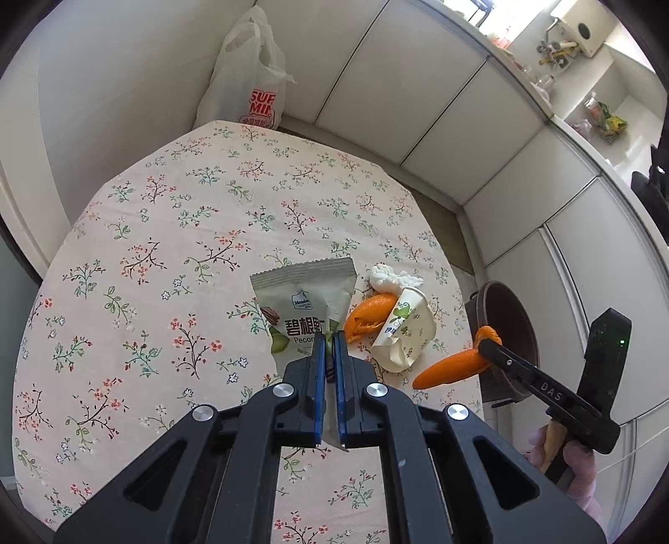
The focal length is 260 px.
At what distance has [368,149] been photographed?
0.967m

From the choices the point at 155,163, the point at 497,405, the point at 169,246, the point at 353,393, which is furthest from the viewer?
the point at 497,405

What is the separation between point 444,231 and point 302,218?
91.2 centimetres

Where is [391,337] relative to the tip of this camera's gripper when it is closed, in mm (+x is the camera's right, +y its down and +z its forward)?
(67, 31, 138)

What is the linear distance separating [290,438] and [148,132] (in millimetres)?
690

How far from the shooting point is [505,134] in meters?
0.771

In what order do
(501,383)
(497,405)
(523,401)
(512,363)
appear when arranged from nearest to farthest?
(512,363)
(501,383)
(497,405)
(523,401)

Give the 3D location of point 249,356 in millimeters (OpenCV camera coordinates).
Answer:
(-77, 76, 230)

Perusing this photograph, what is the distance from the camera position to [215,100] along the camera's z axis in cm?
58.3

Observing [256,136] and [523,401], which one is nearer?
[256,136]

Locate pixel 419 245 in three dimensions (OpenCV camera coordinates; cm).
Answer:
(16.2, -5.7, 44.4)

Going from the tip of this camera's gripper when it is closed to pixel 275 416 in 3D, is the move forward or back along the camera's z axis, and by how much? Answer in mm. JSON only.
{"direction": "back", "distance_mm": 67}

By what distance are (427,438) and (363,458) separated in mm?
215

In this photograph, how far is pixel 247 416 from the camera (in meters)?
0.060

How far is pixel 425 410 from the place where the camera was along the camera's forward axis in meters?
0.069

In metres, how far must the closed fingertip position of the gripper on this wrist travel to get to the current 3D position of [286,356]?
0.023

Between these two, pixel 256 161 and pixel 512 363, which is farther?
pixel 256 161

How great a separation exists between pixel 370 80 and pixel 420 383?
0.933m

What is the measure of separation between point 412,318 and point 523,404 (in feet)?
2.274

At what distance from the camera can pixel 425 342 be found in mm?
296

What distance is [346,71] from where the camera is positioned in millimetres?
690

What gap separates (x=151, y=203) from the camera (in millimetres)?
256

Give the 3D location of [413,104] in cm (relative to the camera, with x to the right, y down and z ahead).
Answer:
(31.3, -64.3, 76.9)

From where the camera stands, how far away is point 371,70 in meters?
0.677

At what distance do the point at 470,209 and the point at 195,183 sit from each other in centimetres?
118.2

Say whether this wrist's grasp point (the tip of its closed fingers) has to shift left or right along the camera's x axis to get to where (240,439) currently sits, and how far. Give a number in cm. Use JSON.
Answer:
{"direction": "left", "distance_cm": 2.2}

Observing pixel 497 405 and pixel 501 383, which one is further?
pixel 497 405
